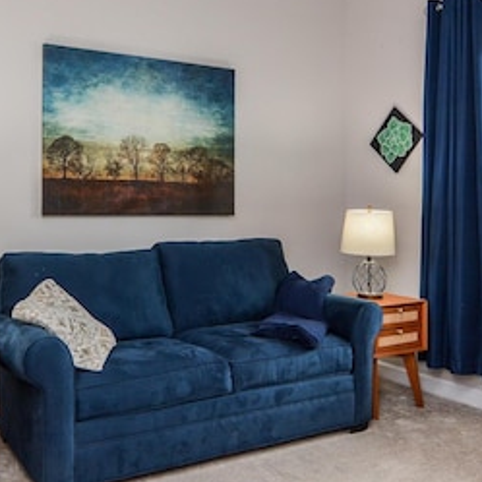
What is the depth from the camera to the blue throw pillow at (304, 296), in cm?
340.6
